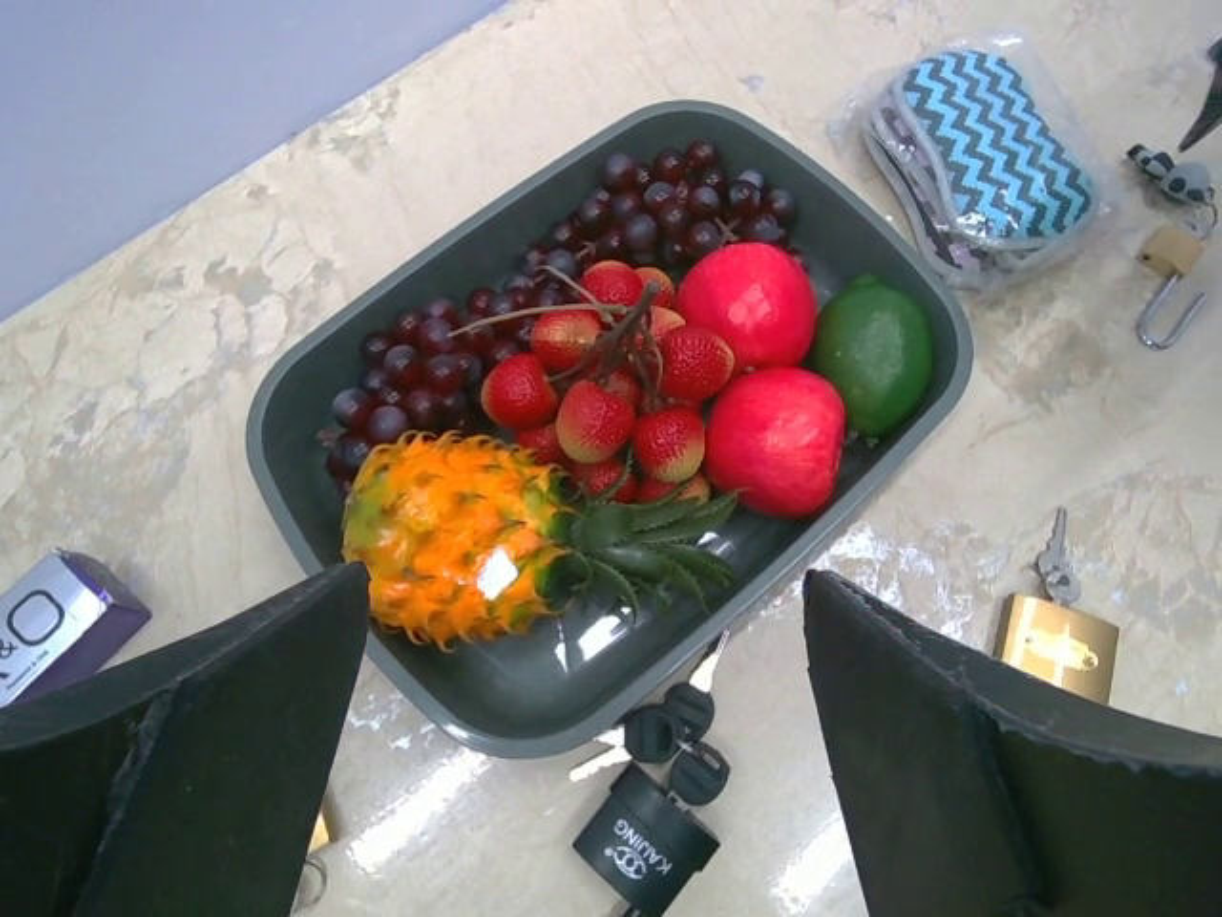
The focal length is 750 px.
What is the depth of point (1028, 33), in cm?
54.7
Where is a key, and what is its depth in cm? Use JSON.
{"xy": [690, 698], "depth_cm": 38.9}
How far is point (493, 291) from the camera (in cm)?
42.5
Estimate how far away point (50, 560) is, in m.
0.377
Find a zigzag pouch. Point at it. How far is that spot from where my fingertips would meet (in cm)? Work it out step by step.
Where the fingertips would meet: pixel (581, 587), depth ≈ 14.8 cm
Zigzag pouch: pixel (999, 199), depth ≈ 43.0 cm
Ahead = object depth - fingertip depth = 43.0 - 14.8 = 28.2 cm
Right of the fingertips ≈ 22.7 cm
Down from the fingertips ≈ -17.9 cm
Total distance = √(ahead² + right² + down²) = √(28.2² + 22.7² + (-17.9)²) = 40.4 cm
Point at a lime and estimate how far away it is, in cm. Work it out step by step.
Pixel: (871, 348)
Edge pixels: (831, 298), (915, 405)
Size in pixels = √((915 - 831)² + (405 - 298)²) = 136 px
True size ≈ 7.4 cm
Distance = focal length × true size / size in pixels = 750 × 7.4 / 136 = 40.8 cm
